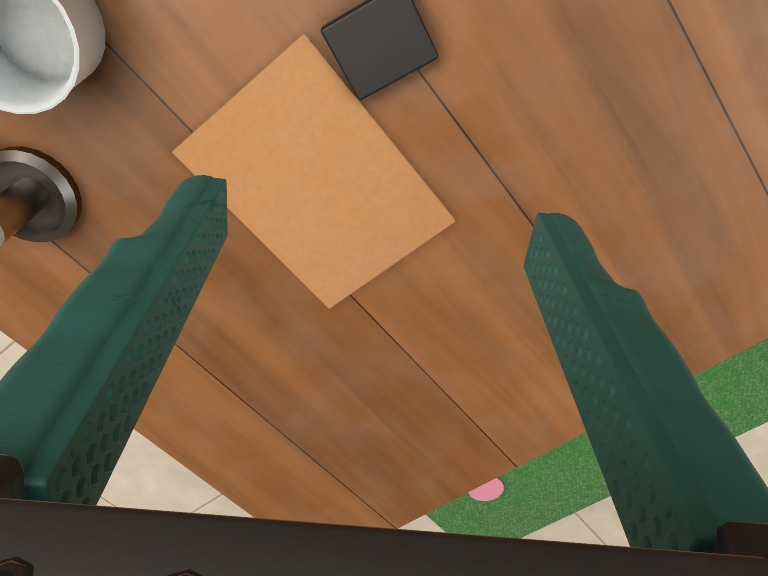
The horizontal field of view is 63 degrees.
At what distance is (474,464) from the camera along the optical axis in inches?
22.48

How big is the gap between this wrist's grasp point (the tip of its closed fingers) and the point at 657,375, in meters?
0.084

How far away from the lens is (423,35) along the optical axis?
1.210 ft

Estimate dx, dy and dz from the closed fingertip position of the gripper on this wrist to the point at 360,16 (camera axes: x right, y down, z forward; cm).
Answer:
(-1.3, -14.1, 19.6)

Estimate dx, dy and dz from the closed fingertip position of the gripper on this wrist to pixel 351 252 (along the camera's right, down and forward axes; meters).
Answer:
(-0.023, -0.009, 0.287)

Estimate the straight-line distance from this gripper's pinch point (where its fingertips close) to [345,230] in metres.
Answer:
0.280

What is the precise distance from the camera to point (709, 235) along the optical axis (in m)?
0.450

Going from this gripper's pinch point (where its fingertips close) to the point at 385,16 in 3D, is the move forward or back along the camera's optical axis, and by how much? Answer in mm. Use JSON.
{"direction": "forward", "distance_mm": 196}

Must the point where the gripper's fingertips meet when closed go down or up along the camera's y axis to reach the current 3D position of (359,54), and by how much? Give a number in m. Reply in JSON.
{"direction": "up", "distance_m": 0.123}

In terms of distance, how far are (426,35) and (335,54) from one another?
0.055 m

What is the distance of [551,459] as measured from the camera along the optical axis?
5.515ft

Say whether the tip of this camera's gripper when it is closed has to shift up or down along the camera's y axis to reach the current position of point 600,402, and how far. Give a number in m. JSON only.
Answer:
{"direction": "down", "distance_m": 0.038}

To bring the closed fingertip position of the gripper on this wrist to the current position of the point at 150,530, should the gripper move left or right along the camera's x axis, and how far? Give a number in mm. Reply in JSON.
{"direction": "left", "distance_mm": 21}

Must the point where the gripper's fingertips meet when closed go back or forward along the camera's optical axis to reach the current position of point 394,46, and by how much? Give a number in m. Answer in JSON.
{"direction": "forward", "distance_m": 0.205}

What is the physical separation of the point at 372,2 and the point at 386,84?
47 millimetres

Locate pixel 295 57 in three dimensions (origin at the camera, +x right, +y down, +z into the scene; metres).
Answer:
(-0.054, -0.142, 0.384)

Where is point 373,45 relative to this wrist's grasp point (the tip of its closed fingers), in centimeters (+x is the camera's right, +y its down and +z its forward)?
(-0.5, -12.7, 20.4)

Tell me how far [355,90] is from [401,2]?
57 mm

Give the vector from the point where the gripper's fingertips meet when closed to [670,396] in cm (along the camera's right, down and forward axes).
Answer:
(4.8, 3.5, -6.5)

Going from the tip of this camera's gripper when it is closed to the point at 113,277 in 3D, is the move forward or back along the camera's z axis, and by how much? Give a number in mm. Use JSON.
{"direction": "back", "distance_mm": 54}
